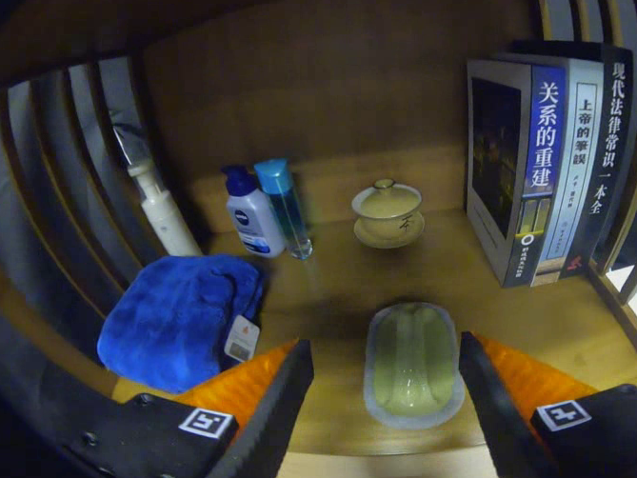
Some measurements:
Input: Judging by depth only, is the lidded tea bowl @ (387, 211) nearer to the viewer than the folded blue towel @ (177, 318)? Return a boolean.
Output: false
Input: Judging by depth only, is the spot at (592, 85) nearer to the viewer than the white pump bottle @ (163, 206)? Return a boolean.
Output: true
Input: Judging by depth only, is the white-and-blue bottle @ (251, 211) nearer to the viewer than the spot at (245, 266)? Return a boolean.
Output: false
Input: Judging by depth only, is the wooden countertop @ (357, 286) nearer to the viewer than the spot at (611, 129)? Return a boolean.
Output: false
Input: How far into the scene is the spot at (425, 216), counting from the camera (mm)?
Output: 443
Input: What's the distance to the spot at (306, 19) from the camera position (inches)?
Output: 12.0
